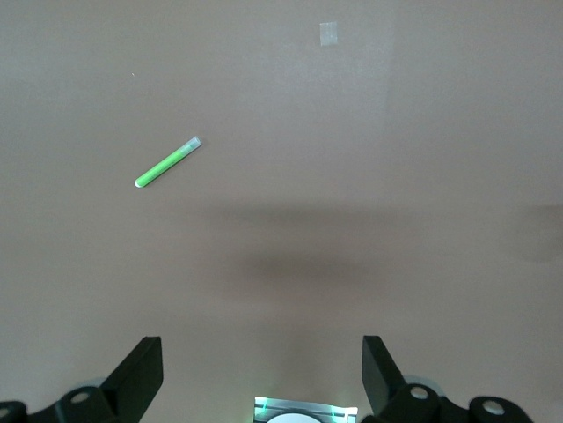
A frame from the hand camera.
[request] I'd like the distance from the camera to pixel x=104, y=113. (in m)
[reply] The depth is 0.55m.
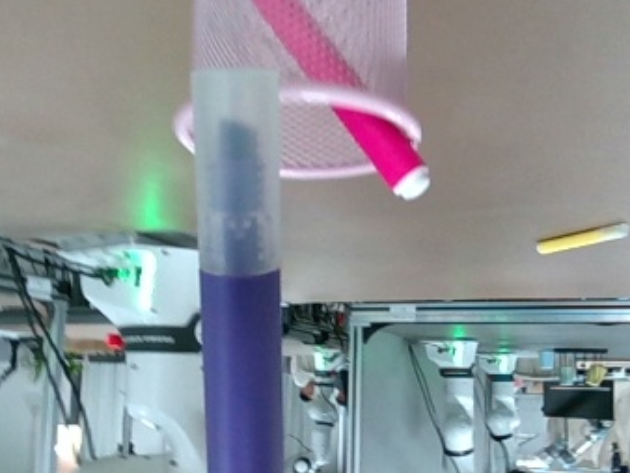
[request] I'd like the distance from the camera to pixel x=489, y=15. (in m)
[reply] The depth is 0.37m.
